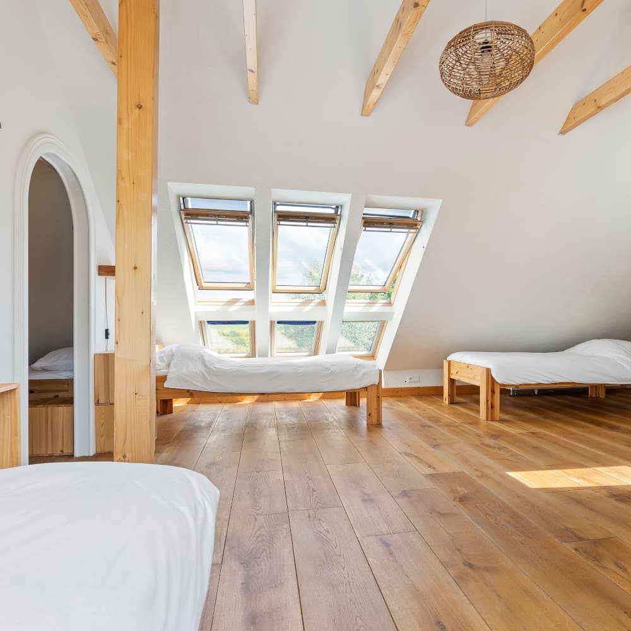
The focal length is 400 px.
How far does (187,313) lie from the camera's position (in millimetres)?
4023

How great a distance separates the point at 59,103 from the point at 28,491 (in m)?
2.50

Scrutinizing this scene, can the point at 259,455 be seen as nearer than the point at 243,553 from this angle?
No

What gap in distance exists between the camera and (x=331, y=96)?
266cm

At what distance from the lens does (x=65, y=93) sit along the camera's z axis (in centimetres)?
251

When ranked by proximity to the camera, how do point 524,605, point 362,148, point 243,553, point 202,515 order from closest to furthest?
1. point 202,515
2. point 524,605
3. point 243,553
4. point 362,148

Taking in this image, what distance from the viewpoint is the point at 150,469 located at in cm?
103

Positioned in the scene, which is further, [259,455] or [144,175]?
[259,455]

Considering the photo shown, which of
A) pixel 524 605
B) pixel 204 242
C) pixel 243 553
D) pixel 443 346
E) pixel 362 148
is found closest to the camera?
pixel 524 605

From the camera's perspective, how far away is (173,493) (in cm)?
92

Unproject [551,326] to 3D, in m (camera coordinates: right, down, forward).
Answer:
(2.86, 0.13, 4.82)

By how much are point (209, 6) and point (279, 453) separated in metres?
2.78

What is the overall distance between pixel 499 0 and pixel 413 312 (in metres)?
2.64

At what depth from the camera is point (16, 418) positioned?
4.81 feet

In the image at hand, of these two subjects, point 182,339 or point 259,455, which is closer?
point 259,455

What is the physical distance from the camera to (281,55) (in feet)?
8.04

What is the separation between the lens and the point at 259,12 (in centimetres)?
228

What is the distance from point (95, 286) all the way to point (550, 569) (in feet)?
9.73

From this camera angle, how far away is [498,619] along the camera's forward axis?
4.05ft

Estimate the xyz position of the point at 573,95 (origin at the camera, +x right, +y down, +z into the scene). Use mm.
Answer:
(1907, -1623, 2932)

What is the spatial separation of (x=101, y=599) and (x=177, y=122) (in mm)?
2833

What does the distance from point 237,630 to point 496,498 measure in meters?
1.46

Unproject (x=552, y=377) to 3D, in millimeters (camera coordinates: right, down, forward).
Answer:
(2309, 600, 3871)
